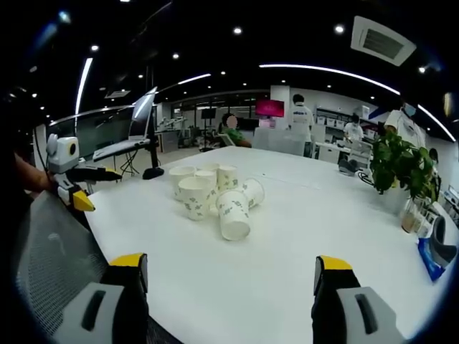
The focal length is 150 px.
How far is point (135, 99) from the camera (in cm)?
420.8
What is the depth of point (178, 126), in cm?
505.0
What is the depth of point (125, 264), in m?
0.069
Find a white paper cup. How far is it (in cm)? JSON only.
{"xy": [232, 202], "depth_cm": 28.9}
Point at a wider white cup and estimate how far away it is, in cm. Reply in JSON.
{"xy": [226, 175], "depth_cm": 41.1}
